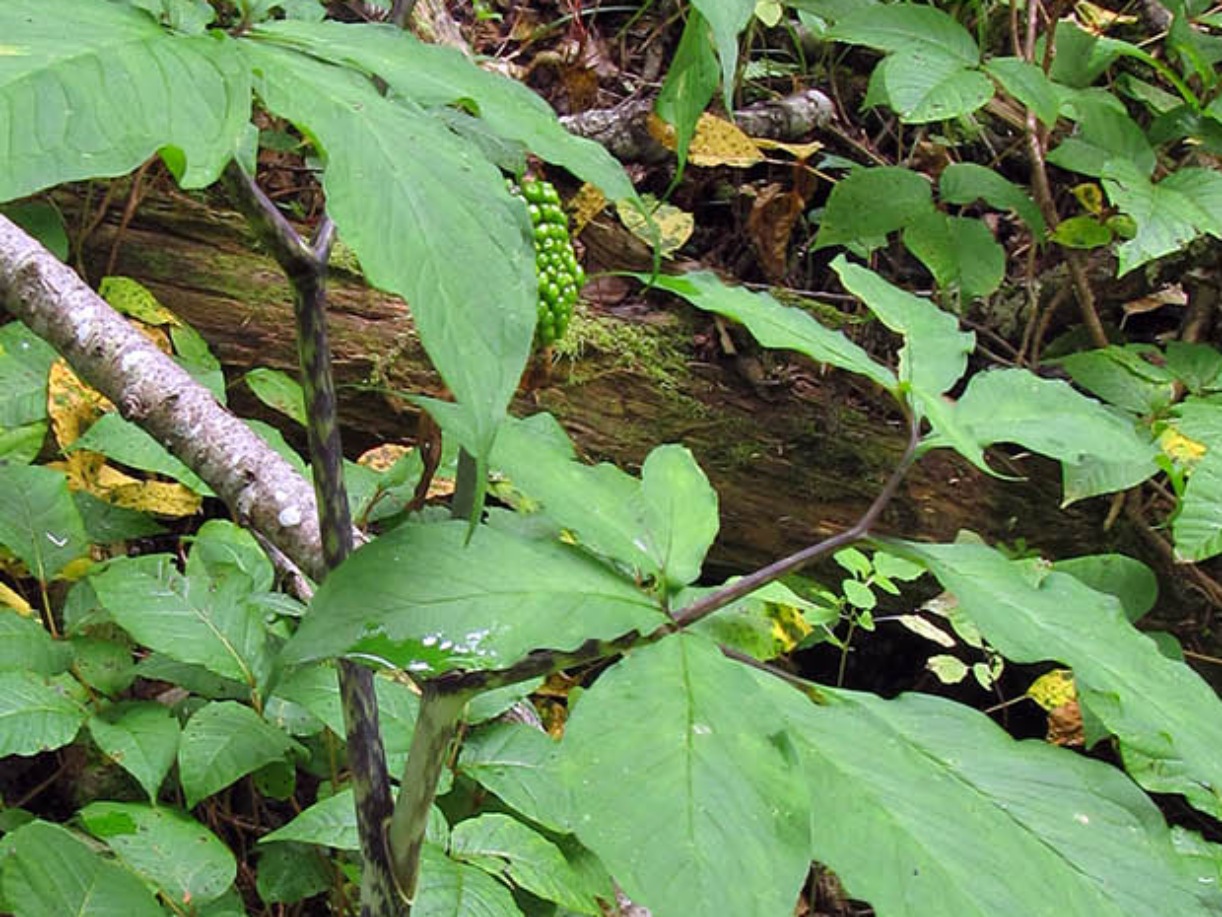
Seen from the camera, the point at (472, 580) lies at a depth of 76 cm.
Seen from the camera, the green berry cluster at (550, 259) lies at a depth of 88 cm.
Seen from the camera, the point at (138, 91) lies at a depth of 67 cm.
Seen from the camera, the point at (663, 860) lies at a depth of 69 cm.
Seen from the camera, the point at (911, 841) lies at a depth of 71 cm.
